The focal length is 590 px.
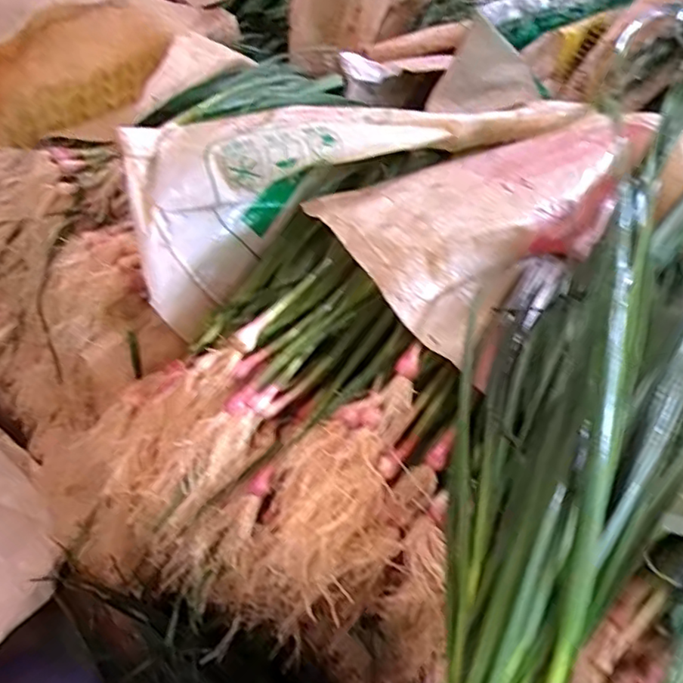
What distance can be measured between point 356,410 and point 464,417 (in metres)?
0.078

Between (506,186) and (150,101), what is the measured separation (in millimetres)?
391

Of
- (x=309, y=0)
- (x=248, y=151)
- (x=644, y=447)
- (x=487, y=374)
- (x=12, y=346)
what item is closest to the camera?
(x=644, y=447)

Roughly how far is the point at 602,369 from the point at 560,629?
0.488 ft

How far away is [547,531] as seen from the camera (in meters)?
0.355

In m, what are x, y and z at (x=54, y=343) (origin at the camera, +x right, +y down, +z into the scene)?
(-0.277, 0.002, 0.559)

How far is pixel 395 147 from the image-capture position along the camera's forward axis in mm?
577

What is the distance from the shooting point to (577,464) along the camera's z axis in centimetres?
36.2

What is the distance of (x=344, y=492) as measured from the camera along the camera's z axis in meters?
0.423

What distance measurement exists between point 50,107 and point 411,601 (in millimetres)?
696

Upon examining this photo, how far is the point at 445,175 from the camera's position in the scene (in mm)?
543

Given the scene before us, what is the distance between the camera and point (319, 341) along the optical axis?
1.589 feet

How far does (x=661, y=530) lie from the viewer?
397 millimetres

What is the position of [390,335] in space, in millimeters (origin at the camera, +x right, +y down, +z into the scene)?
(40, -5, 492)

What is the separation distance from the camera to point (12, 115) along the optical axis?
68.6 centimetres

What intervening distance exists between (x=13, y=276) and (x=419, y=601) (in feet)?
1.530

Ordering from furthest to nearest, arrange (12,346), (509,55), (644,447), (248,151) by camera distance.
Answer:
(509,55) > (12,346) > (248,151) > (644,447)

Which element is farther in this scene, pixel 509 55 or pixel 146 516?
pixel 509 55

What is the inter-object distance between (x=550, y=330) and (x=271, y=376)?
216mm

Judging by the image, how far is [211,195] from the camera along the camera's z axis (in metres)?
0.520

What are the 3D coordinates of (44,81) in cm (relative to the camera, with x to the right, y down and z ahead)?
(-36.2, -31.6, 68.6)

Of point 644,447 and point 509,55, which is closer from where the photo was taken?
point 644,447

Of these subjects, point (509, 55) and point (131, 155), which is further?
point (509, 55)
